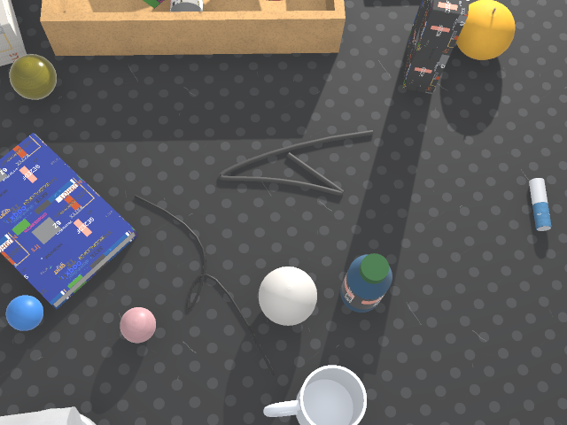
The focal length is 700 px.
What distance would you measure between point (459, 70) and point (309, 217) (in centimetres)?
30.1

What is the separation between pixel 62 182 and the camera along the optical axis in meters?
0.850

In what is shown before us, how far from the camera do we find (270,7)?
38.59 inches

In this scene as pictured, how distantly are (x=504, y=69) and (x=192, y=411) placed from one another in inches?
23.92

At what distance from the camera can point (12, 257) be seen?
81.4 cm

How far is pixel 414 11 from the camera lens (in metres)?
0.992

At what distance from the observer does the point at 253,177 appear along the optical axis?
2.890ft

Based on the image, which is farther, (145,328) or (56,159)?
(56,159)

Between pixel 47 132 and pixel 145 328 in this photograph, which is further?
pixel 47 132

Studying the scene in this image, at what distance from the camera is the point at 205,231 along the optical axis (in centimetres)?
85.8

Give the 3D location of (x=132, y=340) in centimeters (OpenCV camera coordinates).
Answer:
(-16.7, 14.2, 78.1)

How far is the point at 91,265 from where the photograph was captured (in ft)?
2.672

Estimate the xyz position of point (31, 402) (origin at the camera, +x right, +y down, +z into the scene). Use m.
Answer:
(-0.278, 0.210, 0.777)

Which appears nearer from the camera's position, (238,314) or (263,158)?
(238,314)

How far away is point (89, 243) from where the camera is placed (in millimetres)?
824

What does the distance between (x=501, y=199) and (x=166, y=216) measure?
16.61 inches

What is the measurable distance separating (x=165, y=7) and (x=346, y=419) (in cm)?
59.5
